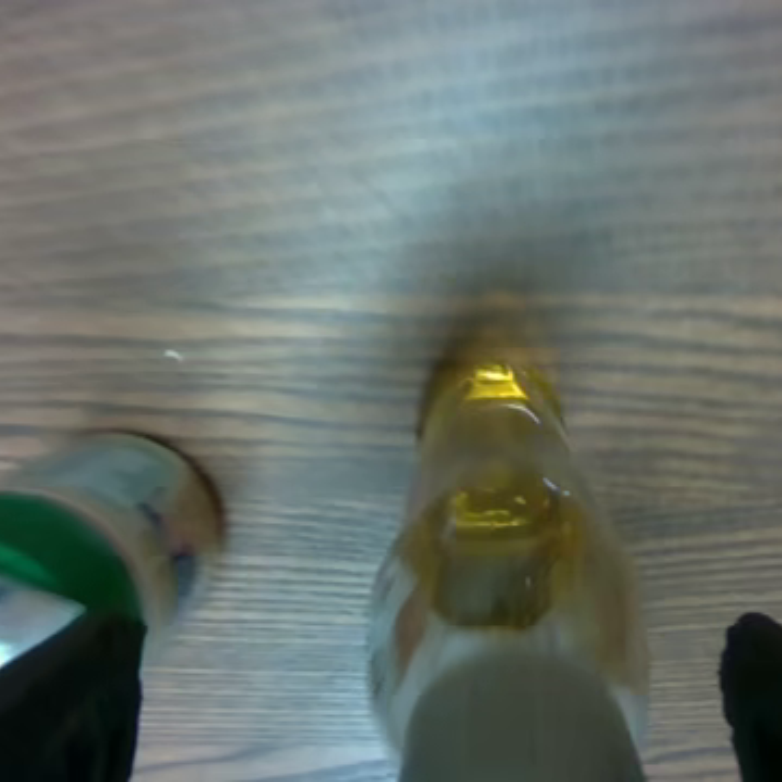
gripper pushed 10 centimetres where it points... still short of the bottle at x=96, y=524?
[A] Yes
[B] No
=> B
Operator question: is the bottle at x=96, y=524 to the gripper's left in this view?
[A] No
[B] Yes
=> B
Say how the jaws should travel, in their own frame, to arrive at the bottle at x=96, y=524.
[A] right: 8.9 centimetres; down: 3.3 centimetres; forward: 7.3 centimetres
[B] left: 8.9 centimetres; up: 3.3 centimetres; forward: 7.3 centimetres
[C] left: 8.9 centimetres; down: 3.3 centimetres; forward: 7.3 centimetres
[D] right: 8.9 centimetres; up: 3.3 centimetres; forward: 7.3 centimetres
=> C
